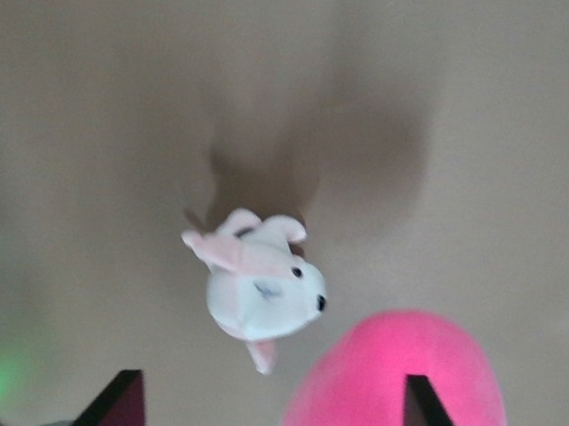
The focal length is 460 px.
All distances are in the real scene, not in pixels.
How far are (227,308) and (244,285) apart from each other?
0.102 feet

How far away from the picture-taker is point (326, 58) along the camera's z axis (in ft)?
1.488

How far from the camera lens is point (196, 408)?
689 mm

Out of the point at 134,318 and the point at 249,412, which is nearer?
the point at 134,318

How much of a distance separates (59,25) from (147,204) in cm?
20.3

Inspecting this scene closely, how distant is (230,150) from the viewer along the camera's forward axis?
19.95 inches

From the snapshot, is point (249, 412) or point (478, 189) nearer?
point (478, 189)

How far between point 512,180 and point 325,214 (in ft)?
0.669

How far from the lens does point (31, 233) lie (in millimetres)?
586

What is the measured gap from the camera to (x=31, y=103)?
0.513 m

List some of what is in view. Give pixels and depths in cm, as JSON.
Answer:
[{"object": "dog", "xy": [259, 290], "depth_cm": 47.2}, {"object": "pink toy", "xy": [389, 417], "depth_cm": 17.3}]

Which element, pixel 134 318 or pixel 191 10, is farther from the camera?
pixel 134 318

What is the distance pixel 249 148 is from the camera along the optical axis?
19.82 inches

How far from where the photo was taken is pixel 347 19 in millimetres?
436

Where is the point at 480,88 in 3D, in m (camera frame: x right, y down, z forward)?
(0.192, -0.122, 0.445)

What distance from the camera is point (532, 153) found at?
46.4 centimetres

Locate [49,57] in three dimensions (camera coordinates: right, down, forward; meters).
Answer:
(-0.243, -0.161, 0.489)

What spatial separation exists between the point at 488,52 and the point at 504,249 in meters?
0.217
